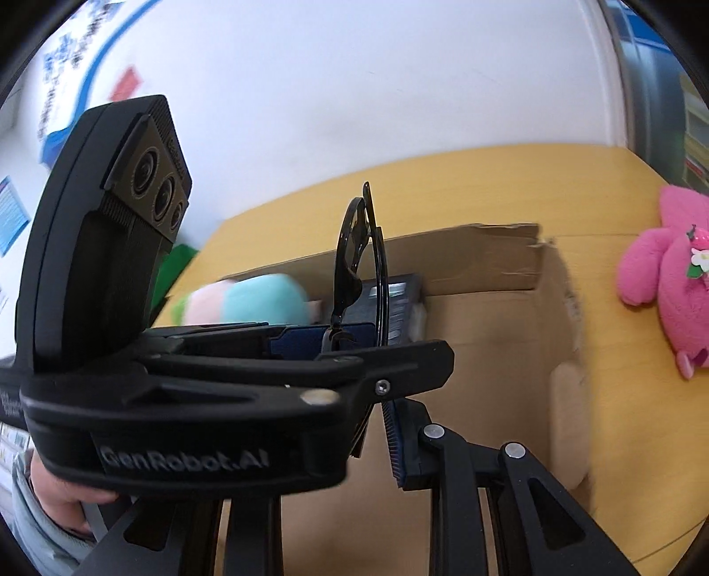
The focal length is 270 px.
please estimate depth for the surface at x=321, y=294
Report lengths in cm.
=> In this image, the depth of the surface at x=321, y=294 is roughly 34.1 centimetres.
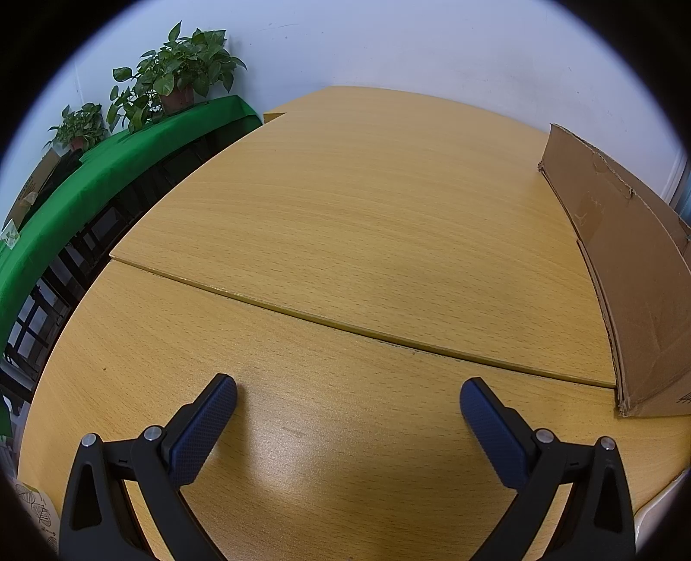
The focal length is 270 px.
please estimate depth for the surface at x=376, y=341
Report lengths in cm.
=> In this image, the depth of the surface at x=376, y=341 is roughly 12.1 centimetres.
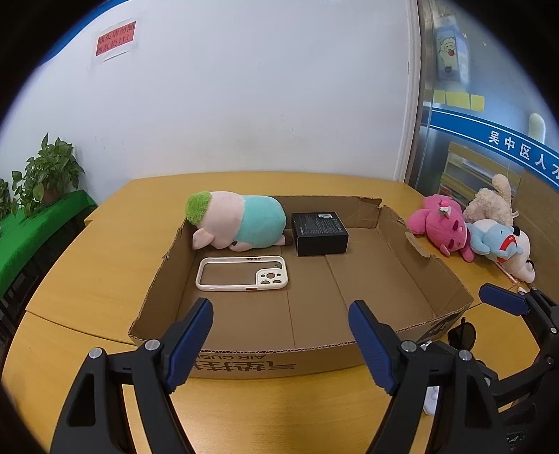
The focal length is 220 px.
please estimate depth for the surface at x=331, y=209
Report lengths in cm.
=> In this image, the depth of the surface at x=331, y=209 is roughly 49.4 centimetres.
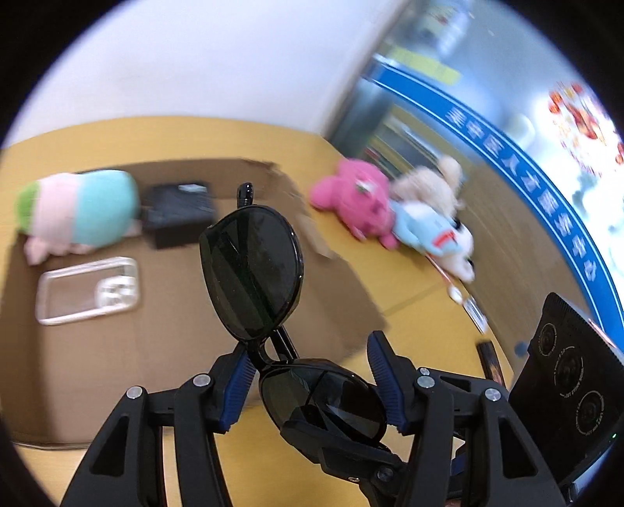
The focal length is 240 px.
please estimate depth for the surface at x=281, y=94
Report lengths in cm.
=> In this image, the depth of the surface at x=281, y=94 is roughly 70.2 centimetres.
